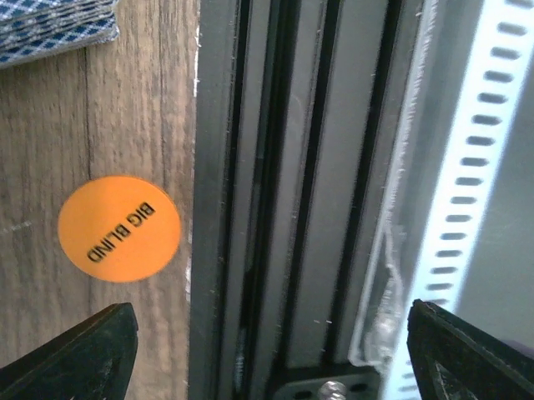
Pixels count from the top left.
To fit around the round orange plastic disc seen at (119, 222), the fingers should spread 0.048m.
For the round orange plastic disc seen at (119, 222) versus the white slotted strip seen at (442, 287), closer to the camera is the round orange plastic disc.
